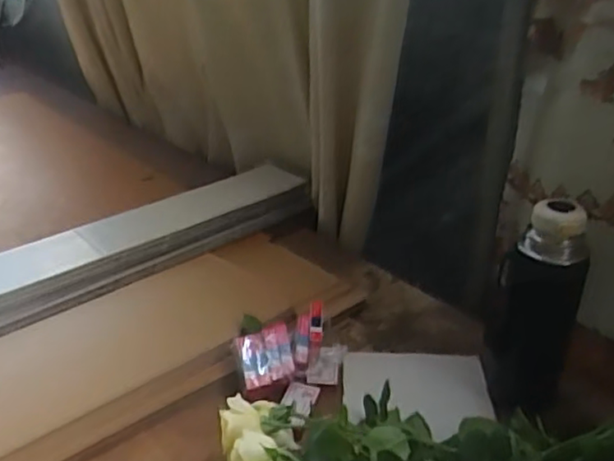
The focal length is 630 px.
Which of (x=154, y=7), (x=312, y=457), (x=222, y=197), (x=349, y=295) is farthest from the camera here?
(x=154, y=7)

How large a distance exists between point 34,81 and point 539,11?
1.61 metres

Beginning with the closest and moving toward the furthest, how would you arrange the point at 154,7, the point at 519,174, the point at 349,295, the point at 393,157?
the point at 519,174 → the point at 349,295 → the point at 393,157 → the point at 154,7

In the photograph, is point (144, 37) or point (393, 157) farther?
point (144, 37)

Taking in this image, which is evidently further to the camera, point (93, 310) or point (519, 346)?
point (93, 310)

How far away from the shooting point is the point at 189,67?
1309 mm

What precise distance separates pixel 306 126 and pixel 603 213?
0.58m

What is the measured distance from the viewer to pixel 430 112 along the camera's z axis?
928mm

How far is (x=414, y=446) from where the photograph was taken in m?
0.61

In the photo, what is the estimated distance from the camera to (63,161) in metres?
1.41

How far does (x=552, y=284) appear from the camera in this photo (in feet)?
2.36

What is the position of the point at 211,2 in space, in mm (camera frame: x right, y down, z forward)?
(-171, -408, 1136)

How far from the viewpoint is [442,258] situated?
3.189 feet

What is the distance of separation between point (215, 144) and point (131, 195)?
22.2 centimetres

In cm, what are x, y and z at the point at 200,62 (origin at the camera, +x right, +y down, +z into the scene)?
(-21.3, -33.8, 127.1)

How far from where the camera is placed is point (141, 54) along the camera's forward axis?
138.0 cm

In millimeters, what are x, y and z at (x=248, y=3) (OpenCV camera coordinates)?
(-102, -396, 1106)

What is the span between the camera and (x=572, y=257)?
2.111 feet

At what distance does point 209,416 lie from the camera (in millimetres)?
729

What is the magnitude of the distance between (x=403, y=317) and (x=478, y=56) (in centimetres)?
37.5

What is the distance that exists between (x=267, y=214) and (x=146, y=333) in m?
0.36

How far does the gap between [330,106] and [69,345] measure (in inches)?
23.02

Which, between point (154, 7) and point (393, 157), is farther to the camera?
point (154, 7)
